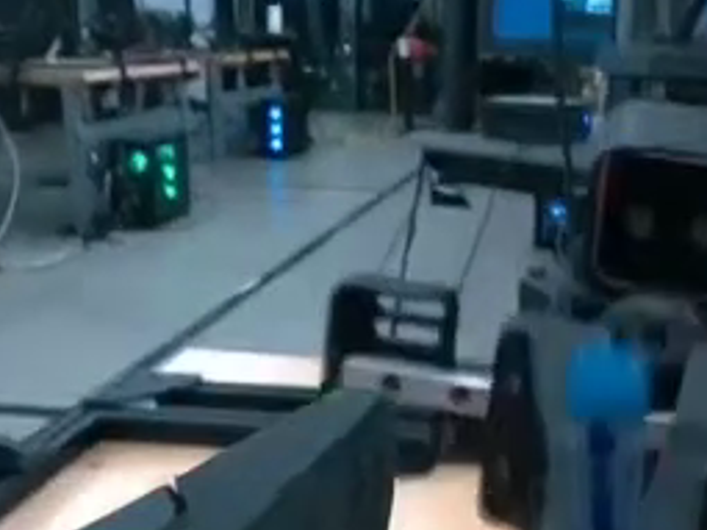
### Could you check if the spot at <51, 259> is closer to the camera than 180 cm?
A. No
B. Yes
A.

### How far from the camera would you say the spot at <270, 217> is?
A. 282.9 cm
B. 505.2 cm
B.

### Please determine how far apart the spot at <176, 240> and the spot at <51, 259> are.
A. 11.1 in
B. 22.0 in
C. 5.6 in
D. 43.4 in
B.

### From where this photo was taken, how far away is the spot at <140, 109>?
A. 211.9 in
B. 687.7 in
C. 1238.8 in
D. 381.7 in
A.

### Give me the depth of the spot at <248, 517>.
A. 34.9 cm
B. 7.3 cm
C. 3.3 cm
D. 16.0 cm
B.

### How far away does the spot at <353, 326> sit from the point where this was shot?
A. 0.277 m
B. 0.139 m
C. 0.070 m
A.

